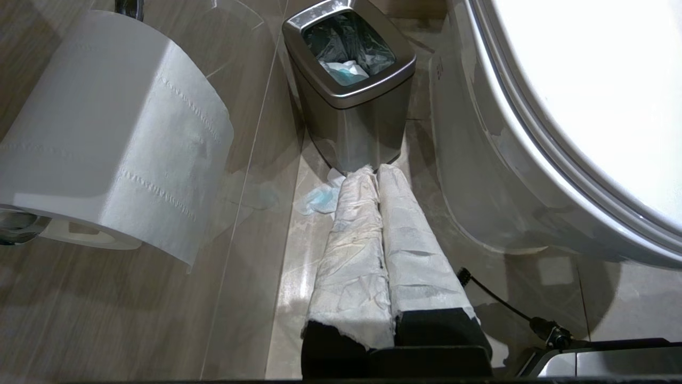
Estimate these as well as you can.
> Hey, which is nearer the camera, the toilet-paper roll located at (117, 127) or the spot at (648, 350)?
toilet-paper roll located at (117, 127)
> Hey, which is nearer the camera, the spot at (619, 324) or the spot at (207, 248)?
spot at (207, 248)
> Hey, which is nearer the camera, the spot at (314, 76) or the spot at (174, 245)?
spot at (174, 245)
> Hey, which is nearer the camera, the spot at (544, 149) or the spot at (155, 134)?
spot at (155, 134)
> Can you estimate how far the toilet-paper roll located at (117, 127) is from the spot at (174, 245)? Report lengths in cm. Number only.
6.5
